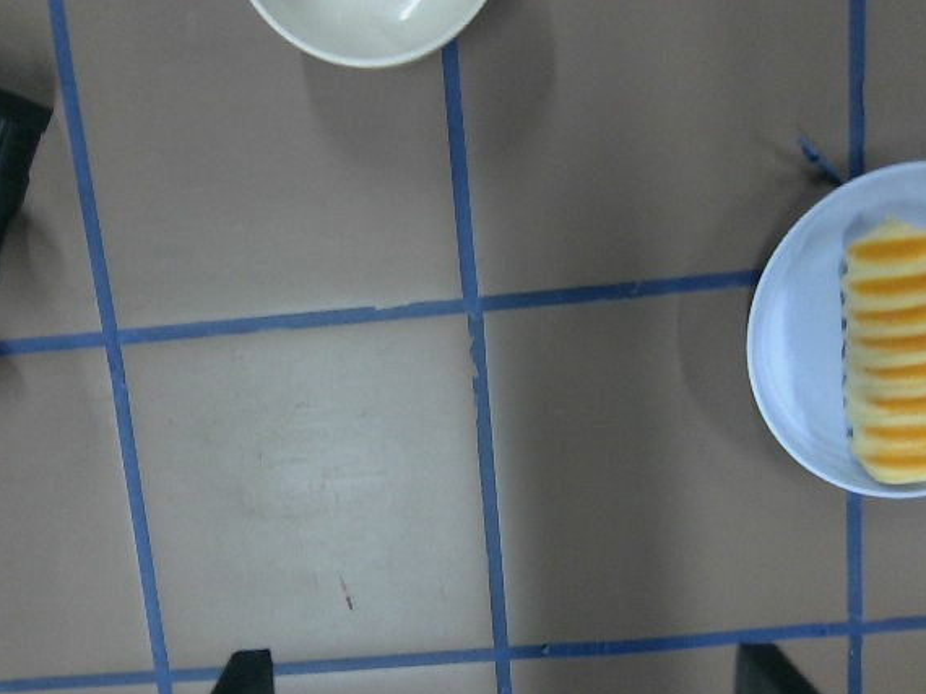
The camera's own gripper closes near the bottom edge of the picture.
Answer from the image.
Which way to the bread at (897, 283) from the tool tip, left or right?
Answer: right
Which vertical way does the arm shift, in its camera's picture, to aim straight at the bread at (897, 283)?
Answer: up
